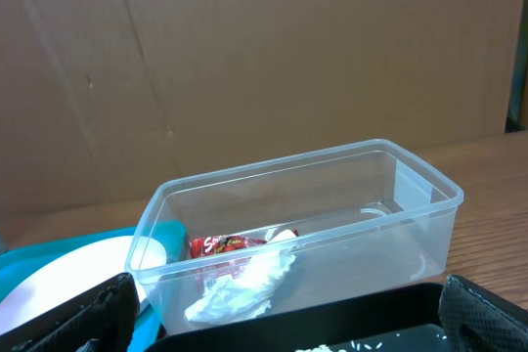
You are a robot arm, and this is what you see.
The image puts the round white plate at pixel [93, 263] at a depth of 42.1 centimetres.
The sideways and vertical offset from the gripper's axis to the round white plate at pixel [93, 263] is 26.2 centimetres left and 21.2 centimetres down.
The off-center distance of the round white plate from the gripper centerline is 26.2 centimetres left.
